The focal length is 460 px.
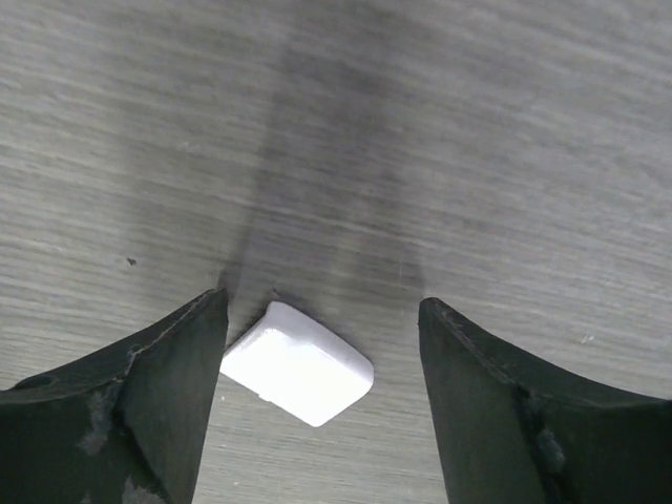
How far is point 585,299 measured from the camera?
16.3 centimetres

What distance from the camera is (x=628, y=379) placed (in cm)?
18.2

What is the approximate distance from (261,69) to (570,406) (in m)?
0.106

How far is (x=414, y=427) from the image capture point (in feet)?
0.610

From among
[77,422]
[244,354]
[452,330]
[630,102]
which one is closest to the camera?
[77,422]

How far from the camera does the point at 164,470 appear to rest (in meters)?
0.095

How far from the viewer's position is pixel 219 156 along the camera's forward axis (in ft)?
0.430

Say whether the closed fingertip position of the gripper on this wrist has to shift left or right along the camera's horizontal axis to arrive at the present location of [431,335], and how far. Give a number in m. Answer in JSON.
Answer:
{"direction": "right", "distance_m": 0.033}

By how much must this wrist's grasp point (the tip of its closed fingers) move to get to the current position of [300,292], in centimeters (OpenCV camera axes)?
(-0.7, -0.4, 0.4)

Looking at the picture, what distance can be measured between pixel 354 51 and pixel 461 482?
0.110 meters

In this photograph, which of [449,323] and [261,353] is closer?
[449,323]

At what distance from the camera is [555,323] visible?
0.167 metres

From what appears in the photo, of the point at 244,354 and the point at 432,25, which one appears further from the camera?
the point at 244,354

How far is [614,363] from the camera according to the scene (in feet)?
0.582

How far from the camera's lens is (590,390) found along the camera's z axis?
0.075 m

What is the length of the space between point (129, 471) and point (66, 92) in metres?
0.099

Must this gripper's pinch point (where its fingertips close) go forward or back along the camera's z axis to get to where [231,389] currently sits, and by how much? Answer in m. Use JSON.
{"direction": "forward", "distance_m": 0.021}

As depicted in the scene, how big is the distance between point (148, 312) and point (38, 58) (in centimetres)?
8.1

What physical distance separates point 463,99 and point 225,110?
0.067 metres

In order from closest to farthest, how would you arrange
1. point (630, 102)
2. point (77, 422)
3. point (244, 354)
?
point (77, 422) < point (630, 102) < point (244, 354)

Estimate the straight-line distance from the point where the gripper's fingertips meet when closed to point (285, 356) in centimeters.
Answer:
2.5

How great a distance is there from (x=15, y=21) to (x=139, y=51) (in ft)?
0.100

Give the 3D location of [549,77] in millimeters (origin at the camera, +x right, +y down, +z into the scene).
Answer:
(60, -49, 128)

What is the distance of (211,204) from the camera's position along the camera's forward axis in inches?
5.41

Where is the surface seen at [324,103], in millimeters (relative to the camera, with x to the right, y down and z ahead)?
(-3, -41, 127)

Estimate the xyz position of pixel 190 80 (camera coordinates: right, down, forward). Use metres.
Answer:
(-0.039, -0.046, 0.121)

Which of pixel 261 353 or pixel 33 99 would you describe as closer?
pixel 33 99
